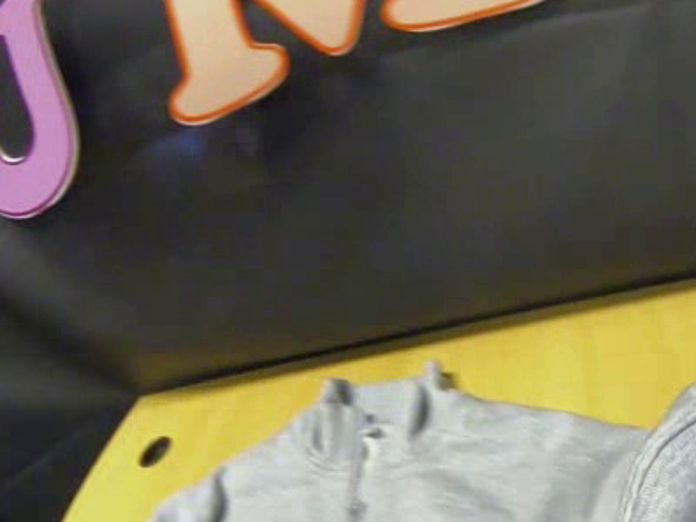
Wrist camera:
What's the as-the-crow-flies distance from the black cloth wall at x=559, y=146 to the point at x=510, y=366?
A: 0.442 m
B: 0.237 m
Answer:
B
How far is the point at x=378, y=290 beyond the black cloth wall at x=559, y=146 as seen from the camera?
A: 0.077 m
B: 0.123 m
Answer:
B
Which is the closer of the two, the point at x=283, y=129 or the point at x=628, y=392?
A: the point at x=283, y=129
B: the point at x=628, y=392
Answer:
B
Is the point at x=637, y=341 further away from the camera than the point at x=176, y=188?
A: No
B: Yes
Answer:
A
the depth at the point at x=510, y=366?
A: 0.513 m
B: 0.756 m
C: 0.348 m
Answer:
A
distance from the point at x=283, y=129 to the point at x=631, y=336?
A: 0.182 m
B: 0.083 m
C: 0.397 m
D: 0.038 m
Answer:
C
